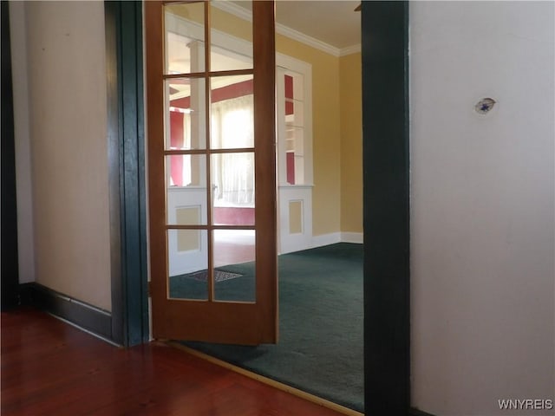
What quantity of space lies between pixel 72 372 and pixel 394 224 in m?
1.47

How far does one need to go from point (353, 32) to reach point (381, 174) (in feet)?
14.2

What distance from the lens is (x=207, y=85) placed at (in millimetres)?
1976

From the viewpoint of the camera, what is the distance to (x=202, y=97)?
2.00 m

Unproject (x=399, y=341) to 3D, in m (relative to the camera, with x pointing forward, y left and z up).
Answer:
(1.13, -0.34, -0.37)

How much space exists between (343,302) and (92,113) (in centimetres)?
188

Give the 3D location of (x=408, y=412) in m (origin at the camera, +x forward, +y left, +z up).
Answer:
(1.12, -0.37, -0.57)

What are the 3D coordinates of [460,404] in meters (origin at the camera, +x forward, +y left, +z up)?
(1.05, -0.48, -0.51)

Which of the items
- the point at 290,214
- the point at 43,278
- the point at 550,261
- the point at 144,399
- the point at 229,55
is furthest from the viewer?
the point at 290,214

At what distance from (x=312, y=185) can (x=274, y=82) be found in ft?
10.9

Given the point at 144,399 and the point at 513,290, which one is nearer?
the point at 513,290

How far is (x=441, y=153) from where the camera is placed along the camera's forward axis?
106 cm

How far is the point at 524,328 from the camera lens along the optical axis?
0.95 m

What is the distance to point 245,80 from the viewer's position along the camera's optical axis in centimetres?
192

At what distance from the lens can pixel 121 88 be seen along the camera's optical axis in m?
1.92

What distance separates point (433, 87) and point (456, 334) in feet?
2.13

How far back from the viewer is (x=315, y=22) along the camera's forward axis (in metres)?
4.58

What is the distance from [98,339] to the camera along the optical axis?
6.81 ft

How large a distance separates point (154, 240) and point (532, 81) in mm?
1672

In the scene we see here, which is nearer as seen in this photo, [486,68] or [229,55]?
[486,68]

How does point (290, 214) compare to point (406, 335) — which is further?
point (290, 214)

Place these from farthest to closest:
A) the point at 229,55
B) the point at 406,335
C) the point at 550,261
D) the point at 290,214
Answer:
the point at 290,214 → the point at 229,55 → the point at 406,335 → the point at 550,261

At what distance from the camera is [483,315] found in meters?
1.01
